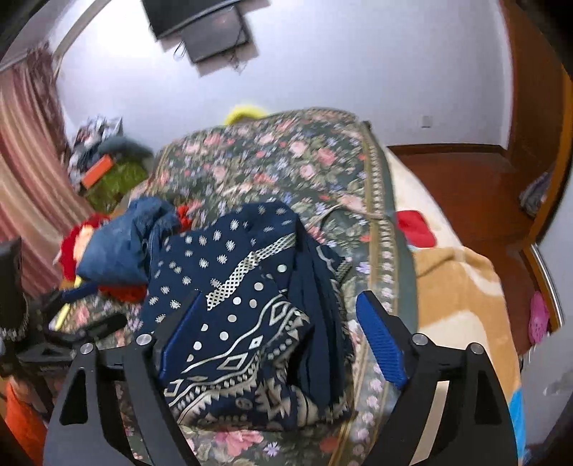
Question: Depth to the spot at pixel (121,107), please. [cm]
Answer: 119.7 centimeters

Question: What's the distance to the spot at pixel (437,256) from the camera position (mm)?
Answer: 237 millimeters

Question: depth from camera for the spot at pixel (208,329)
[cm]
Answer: 17.8 centimeters

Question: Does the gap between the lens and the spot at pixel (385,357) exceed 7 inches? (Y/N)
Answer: N

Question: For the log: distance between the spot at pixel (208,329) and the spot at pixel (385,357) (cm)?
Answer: 15.4 centimeters

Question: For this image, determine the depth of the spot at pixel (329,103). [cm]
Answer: 119.4 centimeters

